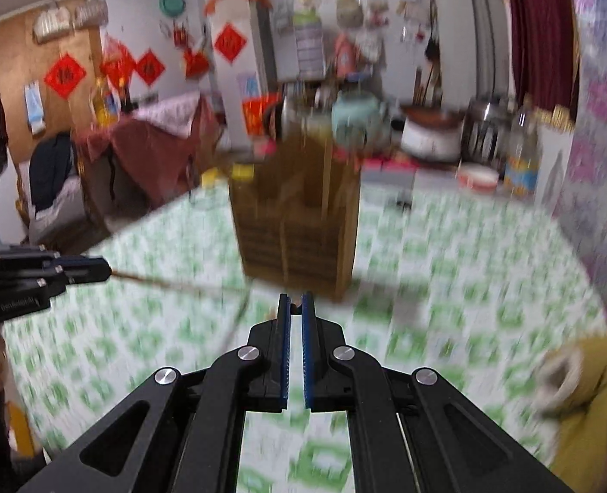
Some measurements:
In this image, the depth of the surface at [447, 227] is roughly 449 mm.
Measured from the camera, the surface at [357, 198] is 294 mm away.
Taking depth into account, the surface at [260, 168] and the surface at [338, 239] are 146 mm apart.
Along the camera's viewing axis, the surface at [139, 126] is 1275 mm out.
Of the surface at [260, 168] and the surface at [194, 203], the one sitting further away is the surface at [194, 203].
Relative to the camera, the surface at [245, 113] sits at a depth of 1995 mm.
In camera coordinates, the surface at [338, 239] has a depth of 275 mm.
